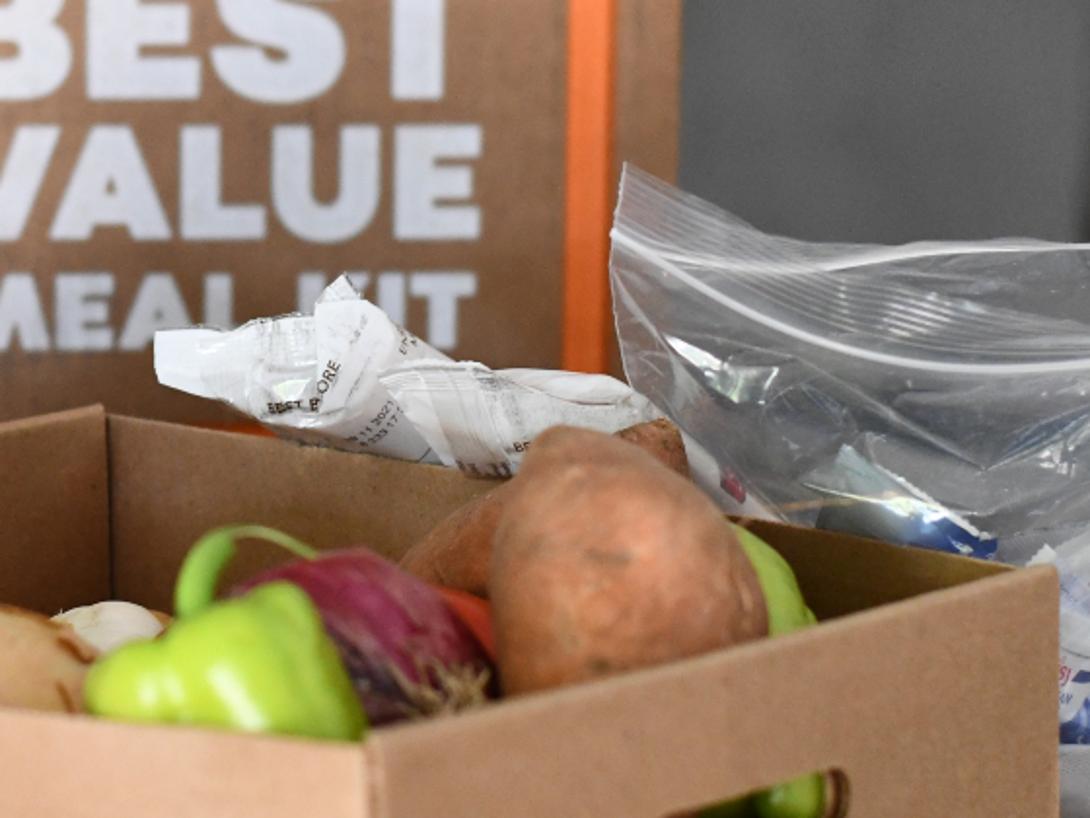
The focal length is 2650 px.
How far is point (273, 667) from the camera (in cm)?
69.6
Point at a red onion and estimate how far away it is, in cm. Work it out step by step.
Pixel: (392, 633)
Edge pixels: (289, 561), (477, 704)
Apparent size = √((477 − 289)² + (704 − 561)²) = 236 px
Actual size ≈ 6.7 cm
Distance = focal length × actual size ÷ apparent size = 2650 × 6.7 ÷ 236 = 75.2 cm
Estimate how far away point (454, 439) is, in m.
0.962
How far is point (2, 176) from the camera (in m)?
1.182
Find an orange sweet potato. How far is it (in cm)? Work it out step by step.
Pixel: (612, 565)
Edge pixels: (495, 542), (763, 596)
Apparent size = √((763 − 495)² + (596 − 542)²) = 273 px
Actual size ≈ 7.7 cm
Distance = focal length × actual size ÷ apparent size = 2650 × 7.7 ÷ 273 = 74.7 cm
